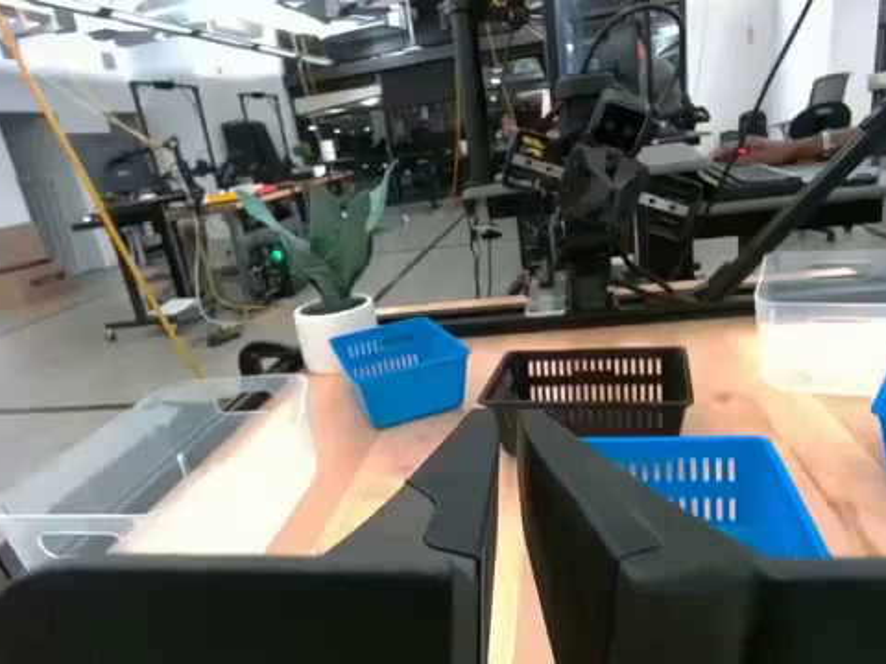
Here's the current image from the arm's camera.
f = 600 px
After turning this image 90 degrees to the left, is the black basket at <641, 380> in the bottom or top half?
top
Where would you grab the black basket at <641, 380>, its right or left side, to pull it out toward the nearest side edge of the image?
right
